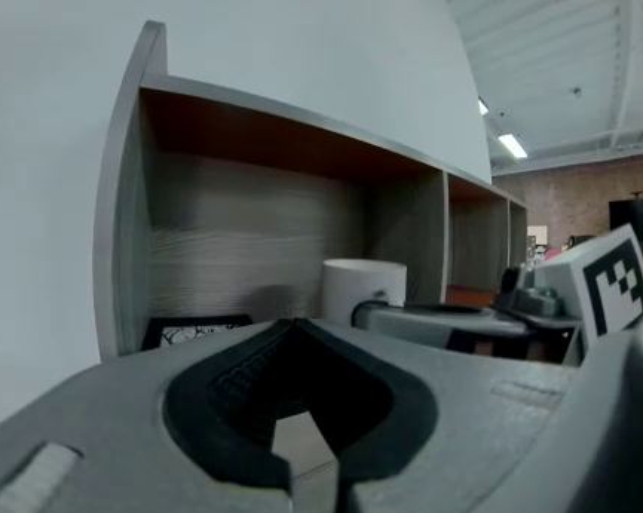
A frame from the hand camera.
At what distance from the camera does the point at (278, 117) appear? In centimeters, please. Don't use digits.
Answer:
Thirteen centimetres
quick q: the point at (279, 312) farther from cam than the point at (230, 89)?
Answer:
Yes
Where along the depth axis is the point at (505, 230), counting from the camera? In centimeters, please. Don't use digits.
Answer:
Forty-two centimetres
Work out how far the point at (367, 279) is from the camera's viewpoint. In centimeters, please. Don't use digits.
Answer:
Seventeen centimetres
